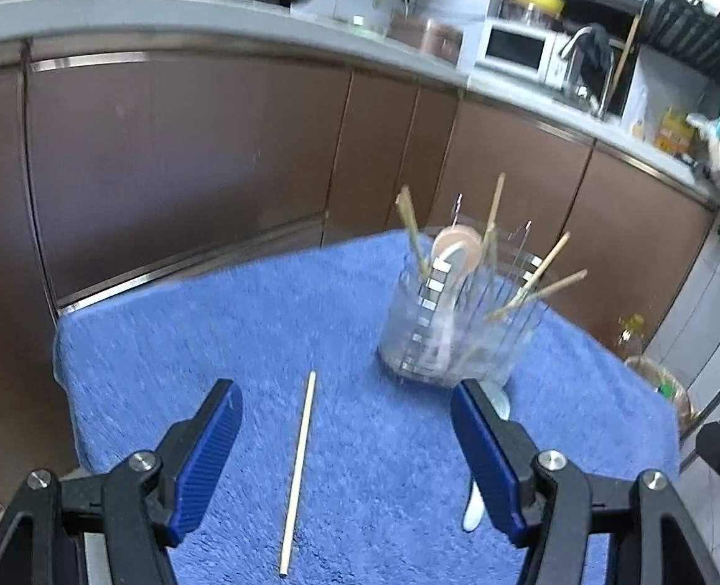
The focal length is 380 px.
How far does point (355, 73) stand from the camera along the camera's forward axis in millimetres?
648

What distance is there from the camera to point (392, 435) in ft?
1.049

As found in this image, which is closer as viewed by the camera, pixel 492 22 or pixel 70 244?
pixel 70 244

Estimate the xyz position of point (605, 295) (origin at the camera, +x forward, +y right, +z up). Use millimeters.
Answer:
(1045, 790, -13)

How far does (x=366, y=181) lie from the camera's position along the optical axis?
34.88 inches

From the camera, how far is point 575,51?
1088 mm

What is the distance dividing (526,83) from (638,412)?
4.905 ft

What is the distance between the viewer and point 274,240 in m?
0.701

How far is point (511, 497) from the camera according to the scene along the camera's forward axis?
0.070m

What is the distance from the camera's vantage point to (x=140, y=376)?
0.974 ft

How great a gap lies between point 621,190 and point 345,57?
86.8 cm

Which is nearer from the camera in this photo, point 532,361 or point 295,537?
point 295,537

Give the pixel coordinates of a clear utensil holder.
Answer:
(452, 325)

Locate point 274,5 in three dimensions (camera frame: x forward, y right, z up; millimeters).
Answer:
(678, -192, 658)

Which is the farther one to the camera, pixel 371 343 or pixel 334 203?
pixel 334 203

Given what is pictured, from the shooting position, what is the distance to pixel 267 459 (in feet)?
0.887

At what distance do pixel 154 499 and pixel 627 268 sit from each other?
1.268 m

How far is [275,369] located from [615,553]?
0.325 m

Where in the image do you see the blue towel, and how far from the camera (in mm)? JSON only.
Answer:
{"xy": [371, 486], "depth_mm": 271}
